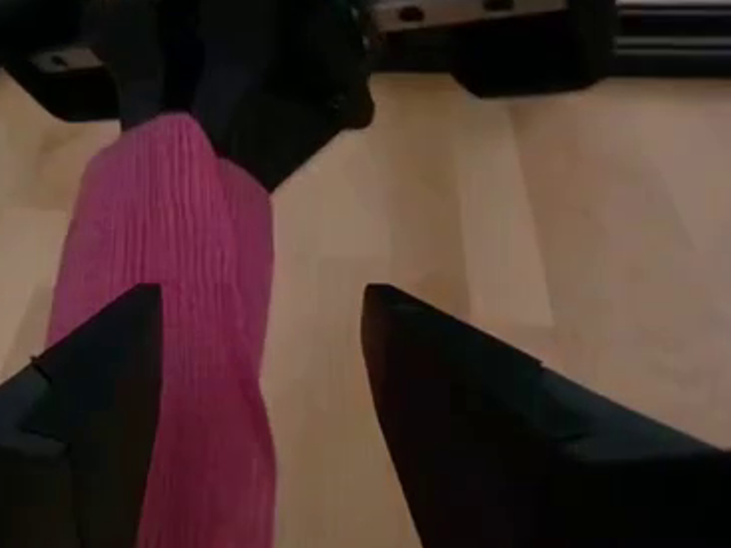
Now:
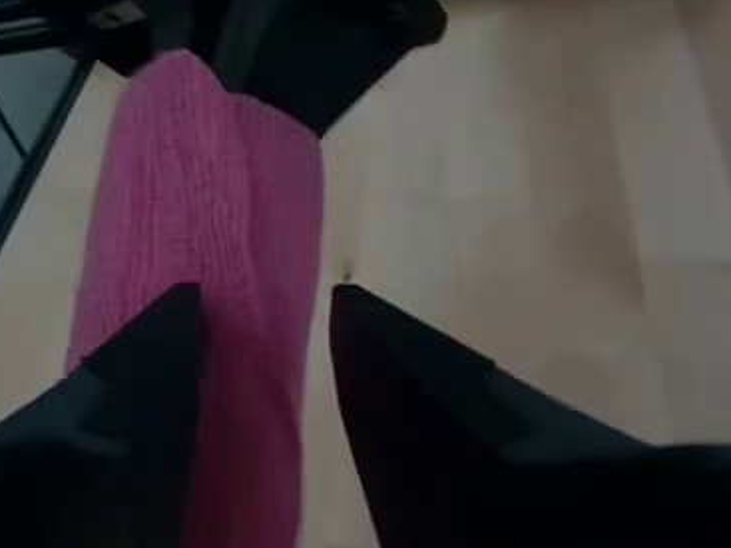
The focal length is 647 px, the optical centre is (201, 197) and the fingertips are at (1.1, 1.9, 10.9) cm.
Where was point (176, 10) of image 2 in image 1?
[150, 74]
